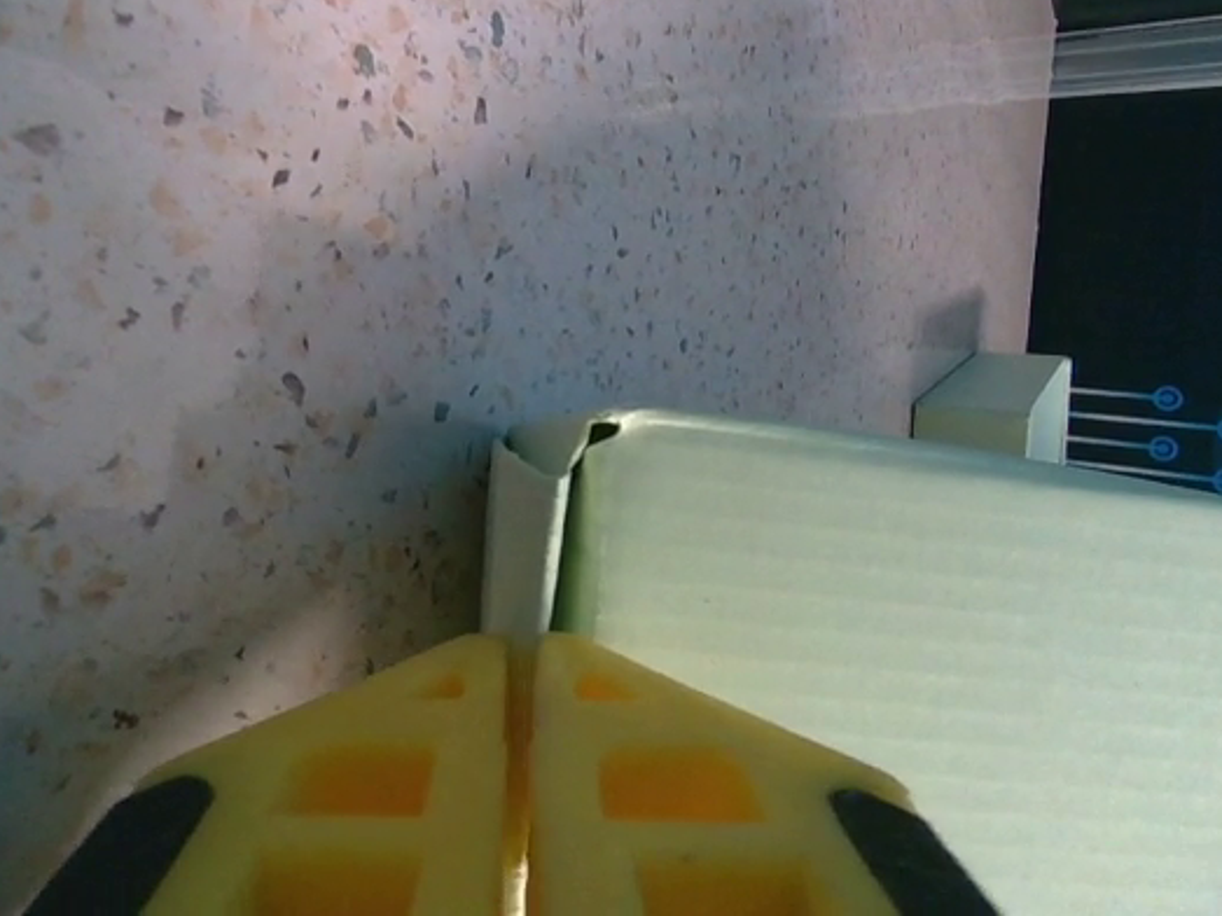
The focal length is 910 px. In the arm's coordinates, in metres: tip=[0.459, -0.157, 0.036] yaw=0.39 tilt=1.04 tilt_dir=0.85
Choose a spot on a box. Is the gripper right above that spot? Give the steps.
Box: at (1012, 634)
Spot straight below the gripper: (339, 633)
Offset right in the image: about 0.061 m
Offset up in the image: about -0.006 m
Image right, in the arm's axes = (cos(yaw), sin(yaw)) = (cos(0.39), sin(0.39)) = (0.925, 0.380)
Image up, in the arm's axes = (-sin(yaw), cos(yaw)) = (-0.380, 0.925)
Move = offset right * image right + offset up * image up = 0.061 * (0.925, 0.380) + (-0.006) * (-0.380, 0.925) = (0.059, 0.018) m
New position = tip + move = (0.459, -0.157) + (0.059, 0.018) = (0.518, -0.139) m
Distance to move = sqrt(0.059^2 + 0.018^2) = 0.062 m
Lined up (within 0.02 m)? 0.062 >= 0.02, so no
